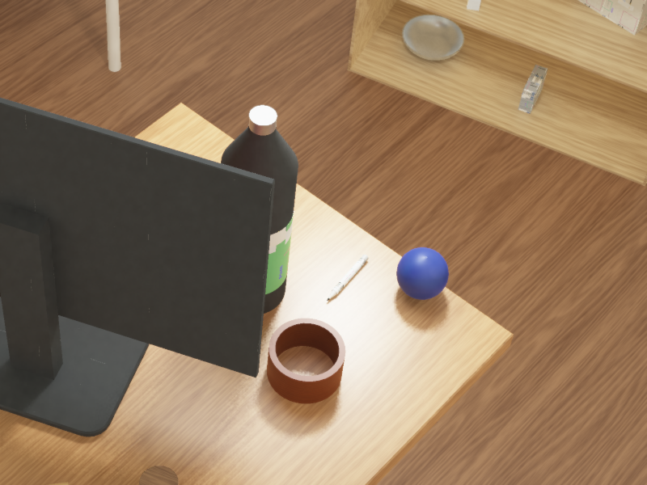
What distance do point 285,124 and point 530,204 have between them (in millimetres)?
573

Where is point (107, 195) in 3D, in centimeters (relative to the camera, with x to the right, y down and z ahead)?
(-21.7, -4.7, 147.6)

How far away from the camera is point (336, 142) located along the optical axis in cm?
326.5

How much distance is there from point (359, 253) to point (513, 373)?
3.595 feet

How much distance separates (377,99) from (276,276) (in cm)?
163.3

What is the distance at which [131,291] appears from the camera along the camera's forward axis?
62.56 inches

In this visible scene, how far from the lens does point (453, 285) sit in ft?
9.971

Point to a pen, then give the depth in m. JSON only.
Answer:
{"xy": [348, 276], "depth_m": 1.862}

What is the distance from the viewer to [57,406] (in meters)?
1.705

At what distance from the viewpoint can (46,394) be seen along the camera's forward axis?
67.48 inches

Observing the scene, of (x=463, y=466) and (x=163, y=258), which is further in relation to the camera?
(x=463, y=466)

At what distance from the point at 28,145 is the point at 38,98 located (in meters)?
1.865

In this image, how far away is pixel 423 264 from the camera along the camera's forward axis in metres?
1.812

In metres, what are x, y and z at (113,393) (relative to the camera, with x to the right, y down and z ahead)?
(-0.245, 0.176, 1.722)

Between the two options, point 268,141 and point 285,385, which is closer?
point 268,141

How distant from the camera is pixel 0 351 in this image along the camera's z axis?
1746 millimetres

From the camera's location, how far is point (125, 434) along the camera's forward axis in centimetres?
170.0

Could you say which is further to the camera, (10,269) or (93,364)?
(93,364)
